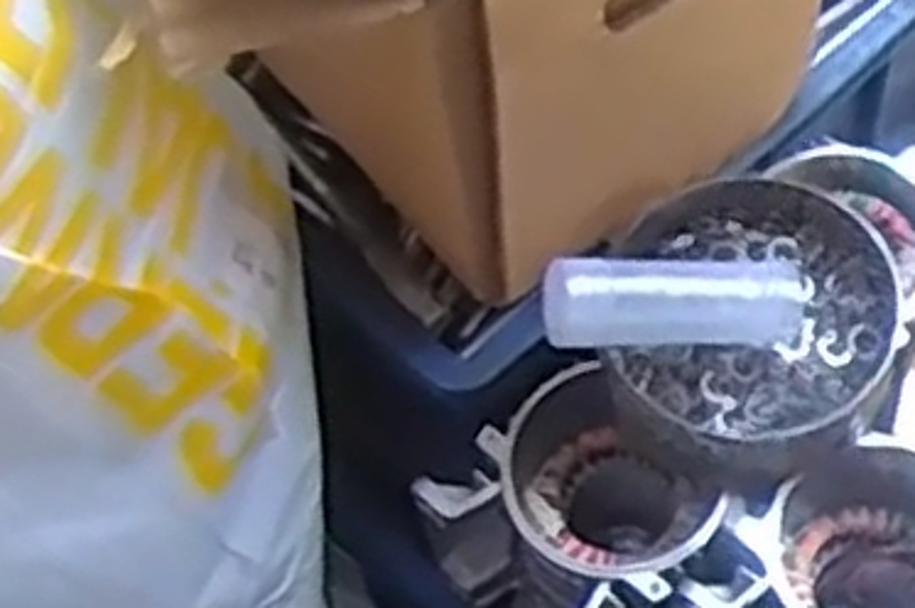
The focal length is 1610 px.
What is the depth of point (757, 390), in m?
0.663
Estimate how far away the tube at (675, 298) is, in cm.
65.9
